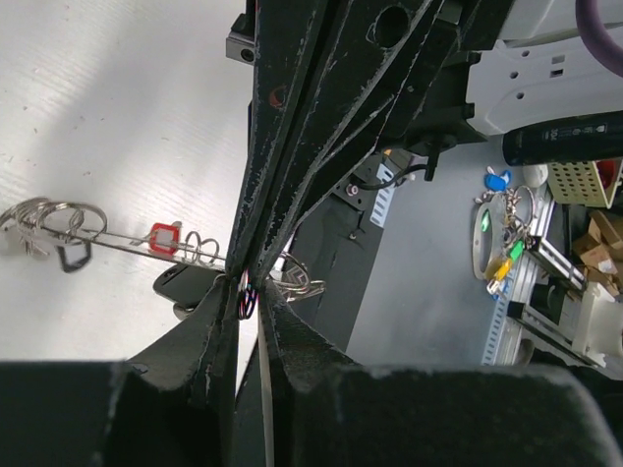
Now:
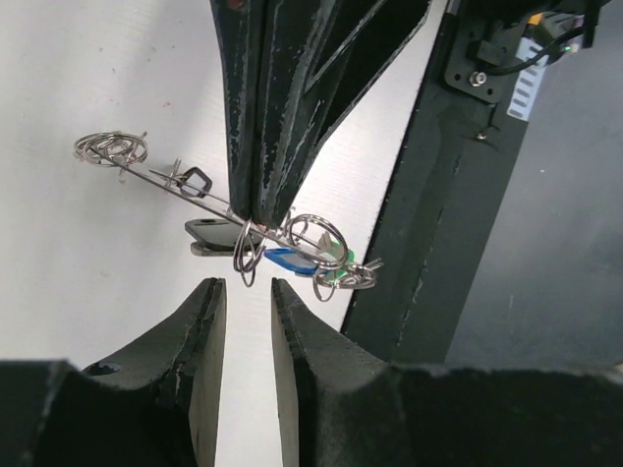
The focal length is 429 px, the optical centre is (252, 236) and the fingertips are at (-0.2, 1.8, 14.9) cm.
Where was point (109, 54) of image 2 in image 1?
[33, 114]
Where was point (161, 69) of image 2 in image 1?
[87, 138]
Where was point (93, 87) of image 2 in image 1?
[10, 144]
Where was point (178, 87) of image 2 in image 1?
[100, 159]
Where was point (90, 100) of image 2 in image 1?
[5, 157]
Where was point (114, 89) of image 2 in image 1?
[33, 150]
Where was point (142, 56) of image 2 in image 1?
[69, 123]
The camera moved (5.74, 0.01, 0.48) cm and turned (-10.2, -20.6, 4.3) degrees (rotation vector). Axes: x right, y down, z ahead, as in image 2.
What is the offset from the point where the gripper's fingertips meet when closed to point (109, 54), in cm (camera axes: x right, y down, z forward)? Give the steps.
In image 1: (33, 114)
Lens distortion: small
With the camera's turn undone = (33, 114) rotated by (10.2, 20.6, -4.3) degrees = (186, 56)
Shift in x = 186 - 109 = 77 px
Pixels from centre = 186 - 252 = -66 px
Depth = (focal length * move right - pixels from centre * move ahead) / shift = (429 * 5.74 - (-66) * 0.48) / 77 = (2462.46 - (-31.68)) / 77 = 2494.14 / 77 = 32.4 cm
Right of the camera ≈ -10.9 cm
Down from the camera ≈ -13.8 cm
Offset = (right, down, depth) - fingertips = (-10.9, -13.8, 32.4) - (-0.2, 1.8, 14.9) = (-10.7, -15.6, 17.5) cm
Is that point where the fingertips would close? no
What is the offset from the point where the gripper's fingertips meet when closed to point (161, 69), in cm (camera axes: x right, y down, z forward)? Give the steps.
In image 1: (87, 138)
Lens distortion: small
With the camera's turn undone = (87, 138) rotated by (10.2, 20.6, -4.3) degrees = (235, 70)
Shift in x = 235 - 161 = 74 px
Pixels from centre = 235 - 252 = -17 px
Depth = (focal length * move right - pixels from centre * move ahead) / shift = (429 * 5.74 - (-17) * 0.48) / 74 = (2462.46 - (-8.16)) / 74 = 2470.62 / 74 = 33.4 cm
Right of the camera = (x - centre x) * depth / focal length = (161 - 252) * 33.4 / 429 = -7.1 cm
Down from the camera = (y - centre y) * depth / focal length = (69 - 236) * 33.4 / 429 = -13.0 cm
Offset = (right, down, depth) - fingertips = (-7.1, -13.0, 33.4) - (-0.2, 1.8, 14.9) = (-6.9, -14.8, 18.5) cm
Is that point where the fingertips would close? no
